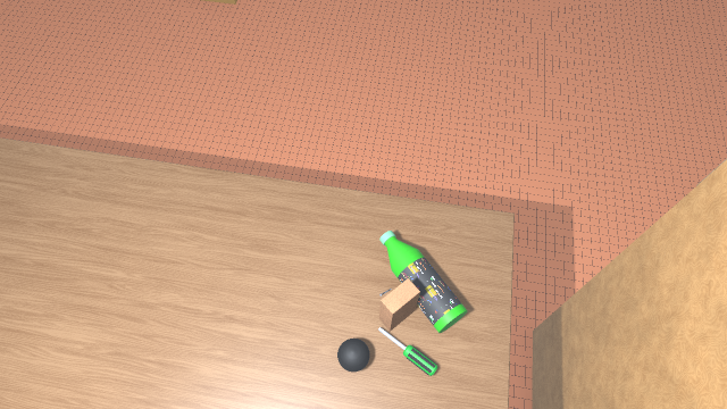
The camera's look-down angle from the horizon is 61 degrees.
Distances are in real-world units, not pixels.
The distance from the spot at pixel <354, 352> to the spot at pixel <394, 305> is 10.9 cm.
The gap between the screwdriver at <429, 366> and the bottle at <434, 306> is 4.6 cm.
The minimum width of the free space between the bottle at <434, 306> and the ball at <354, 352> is 11.8 cm.
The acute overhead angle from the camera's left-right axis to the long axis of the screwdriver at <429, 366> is 38 degrees.
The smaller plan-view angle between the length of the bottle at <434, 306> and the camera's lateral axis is 56 degrees.
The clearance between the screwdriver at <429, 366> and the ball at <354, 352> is 3.9 cm.
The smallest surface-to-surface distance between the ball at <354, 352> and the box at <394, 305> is 5.3 cm.
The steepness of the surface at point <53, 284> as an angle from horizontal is 0 degrees.
